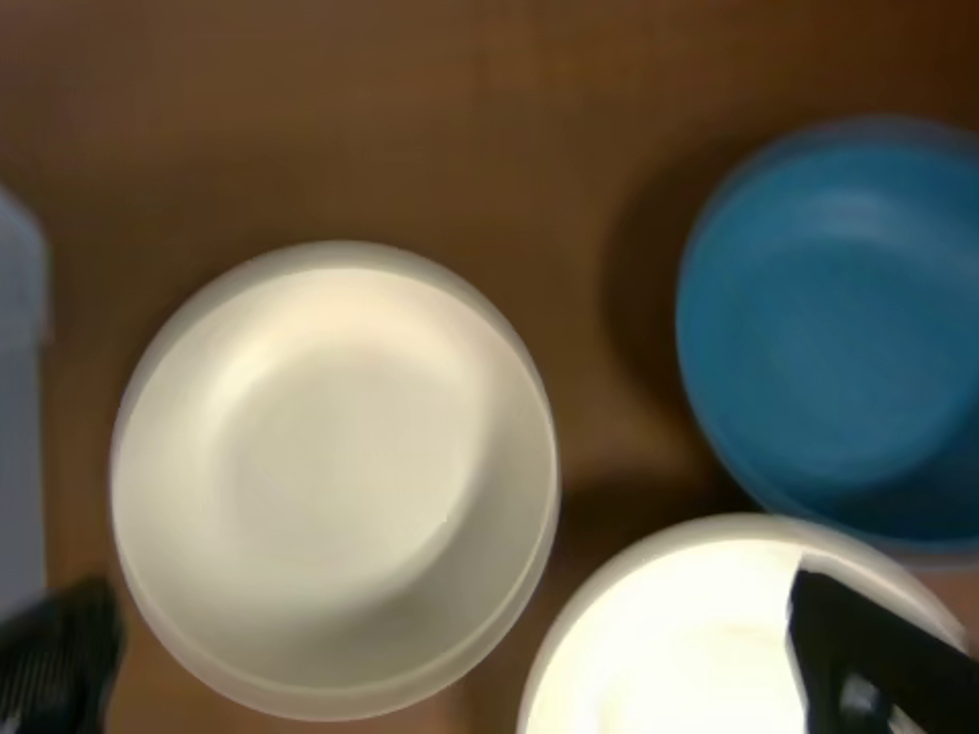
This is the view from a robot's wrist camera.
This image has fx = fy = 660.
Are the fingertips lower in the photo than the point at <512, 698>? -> No.
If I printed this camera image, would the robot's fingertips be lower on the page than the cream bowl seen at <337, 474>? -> Yes.
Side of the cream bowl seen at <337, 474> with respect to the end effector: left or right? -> Left, no doubt.
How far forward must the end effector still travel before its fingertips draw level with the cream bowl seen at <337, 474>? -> 8.6 inches in the pointing direction.
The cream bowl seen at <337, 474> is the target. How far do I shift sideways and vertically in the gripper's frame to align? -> Go 2.2 inches left and 4.9 inches down.
